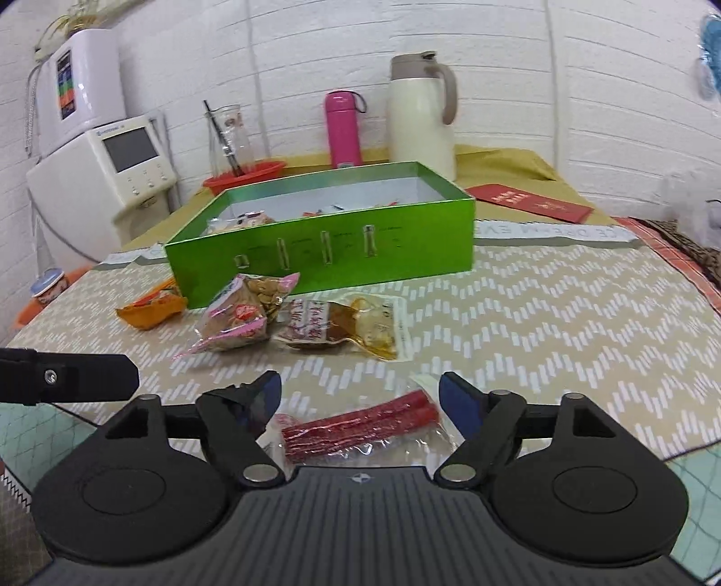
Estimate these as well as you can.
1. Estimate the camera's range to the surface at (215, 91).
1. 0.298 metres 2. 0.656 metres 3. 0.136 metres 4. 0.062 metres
2. 0.656 metres
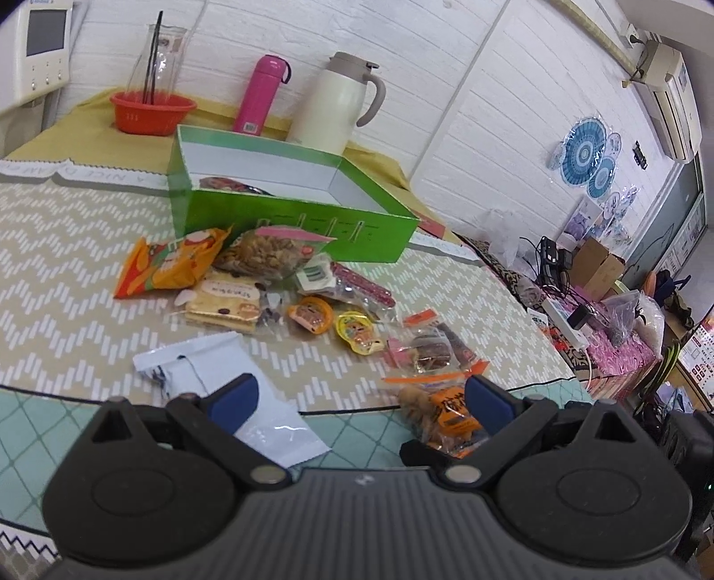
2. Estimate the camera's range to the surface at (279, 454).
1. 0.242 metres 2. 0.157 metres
2. 0.157 metres
